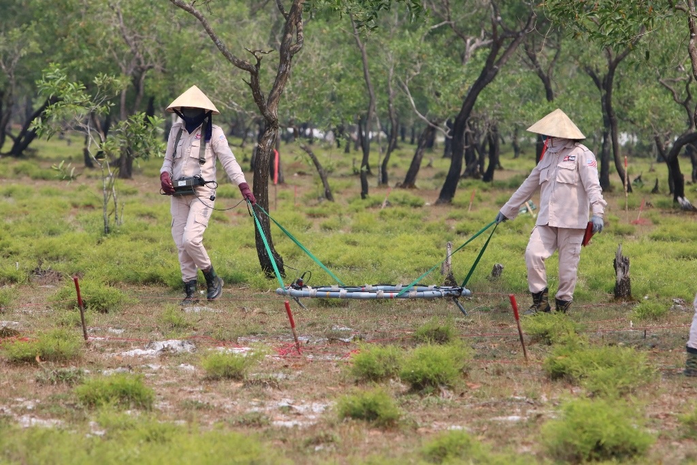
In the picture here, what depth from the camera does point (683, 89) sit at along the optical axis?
151 feet

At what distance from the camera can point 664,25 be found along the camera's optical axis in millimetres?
35312

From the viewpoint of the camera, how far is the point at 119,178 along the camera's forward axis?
52562 mm

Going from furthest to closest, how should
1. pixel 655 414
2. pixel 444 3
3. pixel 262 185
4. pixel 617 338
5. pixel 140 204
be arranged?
pixel 444 3 > pixel 140 204 > pixel 262 185 > pixel 617 338 > pixel 655 414

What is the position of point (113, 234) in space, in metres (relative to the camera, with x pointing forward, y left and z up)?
(28.77, 3.85, -0.03)

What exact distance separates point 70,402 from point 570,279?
681cm

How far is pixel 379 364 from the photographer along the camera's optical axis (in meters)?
12.5

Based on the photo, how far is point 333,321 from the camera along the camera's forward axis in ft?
55.8

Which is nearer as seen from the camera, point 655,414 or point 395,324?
point 655,414

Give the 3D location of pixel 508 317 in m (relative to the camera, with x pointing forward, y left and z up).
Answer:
(17.56, -1.59, -0.85)

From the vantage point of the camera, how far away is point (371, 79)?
55219mm

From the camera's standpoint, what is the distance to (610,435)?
9.14m

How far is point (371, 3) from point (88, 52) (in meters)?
31.8

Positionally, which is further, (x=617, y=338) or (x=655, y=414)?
(x=617, y=338)

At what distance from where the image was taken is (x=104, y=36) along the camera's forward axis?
5081cm

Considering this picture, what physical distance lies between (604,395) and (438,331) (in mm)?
3978

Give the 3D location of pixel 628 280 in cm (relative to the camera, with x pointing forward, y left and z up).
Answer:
(1928, -307, -52)

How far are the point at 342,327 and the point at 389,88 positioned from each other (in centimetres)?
3496

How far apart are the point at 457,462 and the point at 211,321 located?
8304 millimetres

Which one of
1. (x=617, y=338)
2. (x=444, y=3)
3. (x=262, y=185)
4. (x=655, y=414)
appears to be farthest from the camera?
(x=444, y=3)

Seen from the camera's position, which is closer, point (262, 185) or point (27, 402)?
point (27, 402)

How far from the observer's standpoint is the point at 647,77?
49437mm

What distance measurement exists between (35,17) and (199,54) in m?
5.99
